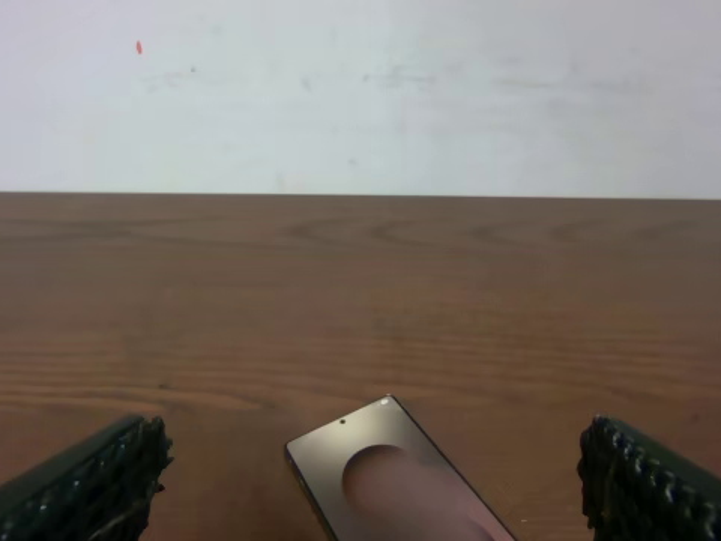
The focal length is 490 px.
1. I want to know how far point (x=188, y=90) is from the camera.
It's 53.7 centimetres away.
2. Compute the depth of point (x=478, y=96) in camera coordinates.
Around 56.1 centimetres.
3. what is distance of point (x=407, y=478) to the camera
26.7 centimetres, roughly.
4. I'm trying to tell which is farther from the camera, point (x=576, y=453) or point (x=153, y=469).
Point (x=576, y=453) is further.
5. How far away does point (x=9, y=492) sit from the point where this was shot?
I'd say 6.4 centimetres.
